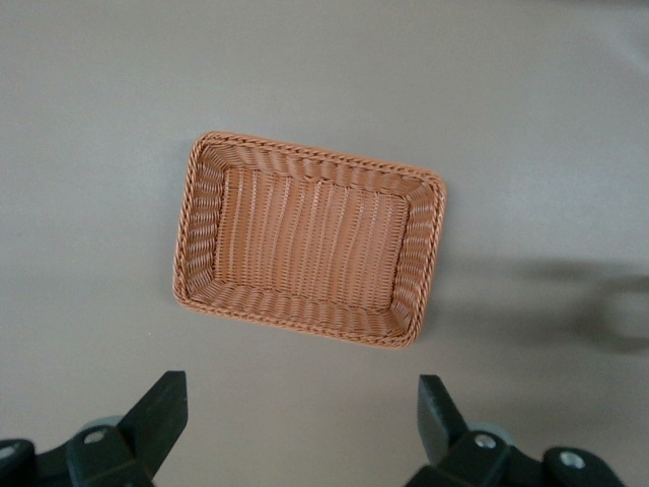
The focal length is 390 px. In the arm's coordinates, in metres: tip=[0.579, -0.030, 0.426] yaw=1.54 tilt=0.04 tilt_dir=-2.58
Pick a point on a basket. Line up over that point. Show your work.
Basket: pixel (194, 244)
Spot straight below the gripper: (328, 274)
Offset right in the picture ≈ -0.187 m
Offset up in the picture ≈ 0.051 m
Picture right, in the arm's axes = (cos(yaw), sin(yaw)) = (cos(1.54), sin(1.54)) = (0.031, 1.000)
Picture up, in the arm's axes = (-sin(yaw), cos(yaw)) = (-1.000, 0.031)
Move = offset right × picture right + offset up × picture up = -0.187 × (0.031, 1.000) + 0.051 × (-1.000, 0.031) = (-0.057, -0.185) m
Goal = tip + move = (0.579, -0.030) + (-0.057, -0.185) = (0.522, -0.215) m
Length of the move = √((-0.057)² + (-0.185)²) = 0.194 m
Already lined up (within 0.02 m)? 0.194 ≥ 0.02, so no
